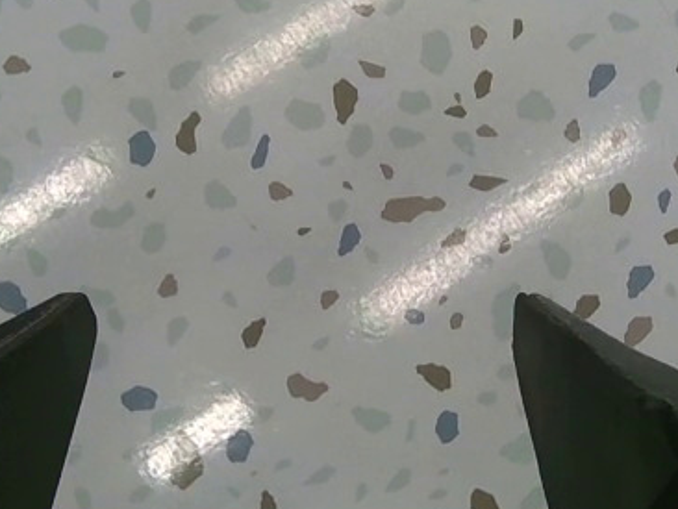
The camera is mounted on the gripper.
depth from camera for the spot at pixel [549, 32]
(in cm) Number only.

34.4

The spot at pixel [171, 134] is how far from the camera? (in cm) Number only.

32.5

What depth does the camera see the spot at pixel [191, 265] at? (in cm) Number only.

33.3

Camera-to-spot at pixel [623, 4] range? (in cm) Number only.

34.7

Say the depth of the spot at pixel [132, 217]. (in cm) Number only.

32.7

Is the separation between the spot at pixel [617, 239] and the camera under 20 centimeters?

Nope.

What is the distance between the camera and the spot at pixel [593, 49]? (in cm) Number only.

34.8

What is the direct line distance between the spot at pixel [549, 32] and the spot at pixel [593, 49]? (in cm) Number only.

2.4

